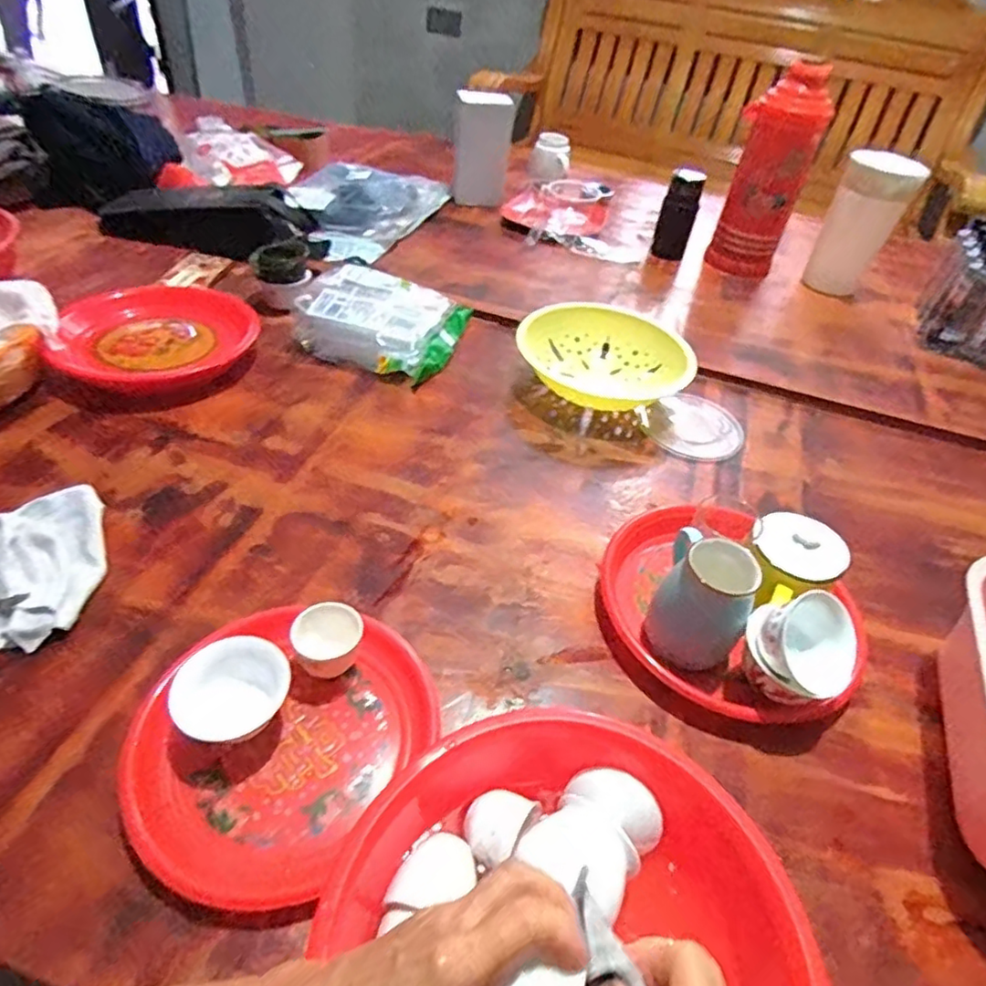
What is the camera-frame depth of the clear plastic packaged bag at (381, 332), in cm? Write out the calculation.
Opposite edges: (296, 298), (455, 350)
Real size across the line of sight ≈ 24.9 cm
Size in the image = √((455 - 296)² + (350 - 298)²) = 167 px
Focal length ≈ 610 px
Depth = focal length × real size / size in the image = 610 × 24.9 / 167 = 91.0 cm
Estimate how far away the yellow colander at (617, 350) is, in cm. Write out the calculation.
Opposite edges: (515, 336), (694, 377)
Real size across the line of sight ≈ 27.7 cm
Size in the image = √((694 - 515)² + (377 - 336)²) = 184 px
Depth = focal length × real size / size in the image = 610 × 27.7 / 184 = 91.8 cm
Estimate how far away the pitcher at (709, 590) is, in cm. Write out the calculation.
Opposite edges: (728, 539), (676, 668)
Real size across the line of sight ≈ 12.7 cm
Size in the image = √((728 - 676)² + (668 - 539)²) = 139 px
Depth = focal length × real size / size in the image = 610 × 12.7 / 139 = 55.7 cm
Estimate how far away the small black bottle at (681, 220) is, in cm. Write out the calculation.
Opposite edges: (691, 168), (663, 260)
Real size across the line of sight ≈ 18.8 cm
Size in the image = √((691 - 663)² + (260 - 168)²) = 96 px
Depth = focal length × real size / size in the image = 610 × 18.8 / 96 = 119.5 cm
